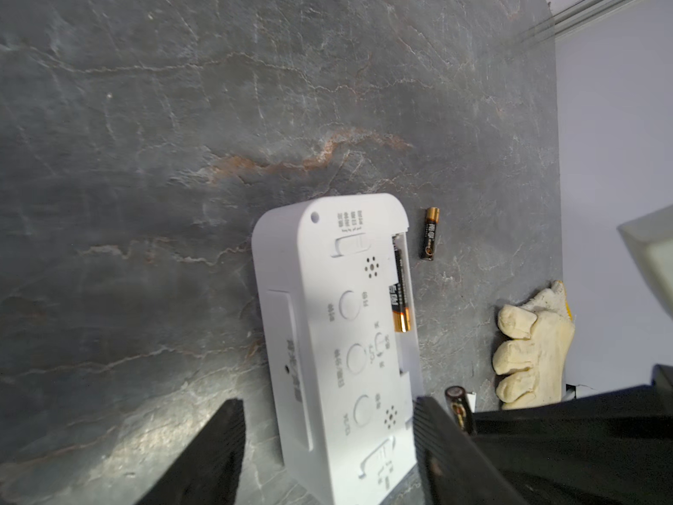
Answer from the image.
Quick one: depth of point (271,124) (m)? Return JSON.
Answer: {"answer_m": 0.157}
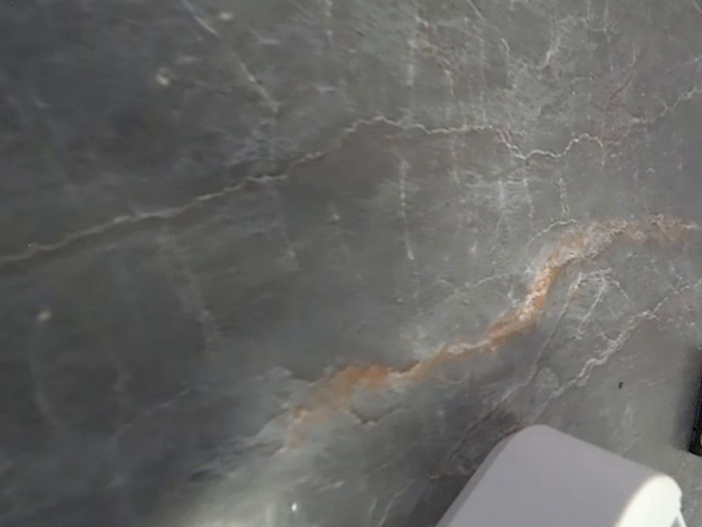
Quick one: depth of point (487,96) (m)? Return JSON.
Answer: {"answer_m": 0.144}
